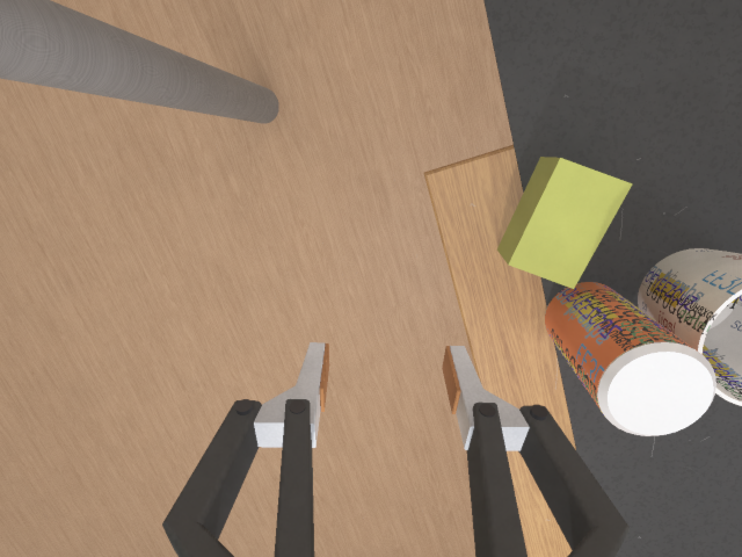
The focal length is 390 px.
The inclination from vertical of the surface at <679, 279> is 5 degrees.
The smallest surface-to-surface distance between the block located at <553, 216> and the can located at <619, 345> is 1.7 cm.
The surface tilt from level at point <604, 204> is 0 degrees.
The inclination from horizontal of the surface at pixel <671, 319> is 86 degrees.
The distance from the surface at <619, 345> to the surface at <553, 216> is 9.7 cm.
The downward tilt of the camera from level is 71 degrees.
